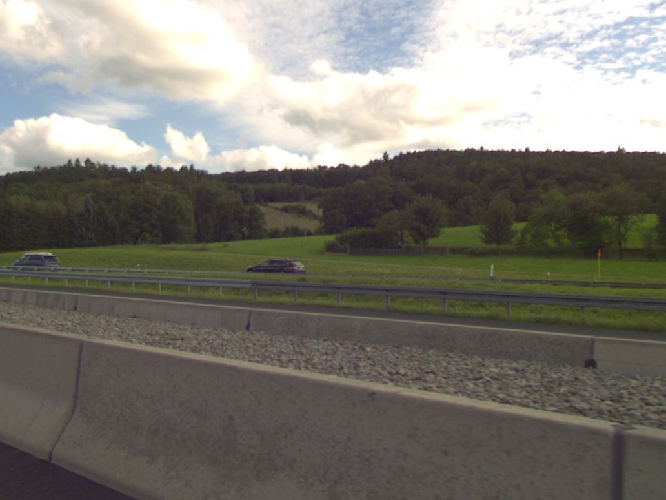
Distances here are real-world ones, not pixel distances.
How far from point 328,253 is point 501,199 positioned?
21231 millimetres

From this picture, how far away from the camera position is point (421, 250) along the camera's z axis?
79605 millimetres

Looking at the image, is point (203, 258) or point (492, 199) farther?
point (492, 199)

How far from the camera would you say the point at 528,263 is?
67818mm

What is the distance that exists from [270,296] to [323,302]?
11.2 feet

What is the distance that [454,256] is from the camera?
258 feet

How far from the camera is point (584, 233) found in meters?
75.9

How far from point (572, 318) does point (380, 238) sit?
202 feet

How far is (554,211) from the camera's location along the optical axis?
74.0 metres

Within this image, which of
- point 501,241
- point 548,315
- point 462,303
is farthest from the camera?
point 501,241

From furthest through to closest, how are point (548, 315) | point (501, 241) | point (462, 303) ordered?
point (501, 241), point (462, 303), point (548, 315)

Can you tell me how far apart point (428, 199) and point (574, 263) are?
62.1ft

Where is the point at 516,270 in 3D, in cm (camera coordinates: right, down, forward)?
(1720, 192, 6235)

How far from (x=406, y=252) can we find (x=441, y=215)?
6.40m

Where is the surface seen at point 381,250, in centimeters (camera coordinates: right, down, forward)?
(572, 0, 7936)

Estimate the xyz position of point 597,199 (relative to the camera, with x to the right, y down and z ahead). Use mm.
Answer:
(29536, -5506, 74723)

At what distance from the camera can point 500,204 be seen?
253 feet

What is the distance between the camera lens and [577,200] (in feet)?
241

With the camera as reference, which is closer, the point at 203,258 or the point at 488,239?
the point at 203,258

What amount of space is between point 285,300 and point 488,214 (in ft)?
187

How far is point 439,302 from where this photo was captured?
928 inches

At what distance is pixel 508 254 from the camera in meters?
73.8

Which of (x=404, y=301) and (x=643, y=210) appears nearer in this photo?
(x=404, y=301)
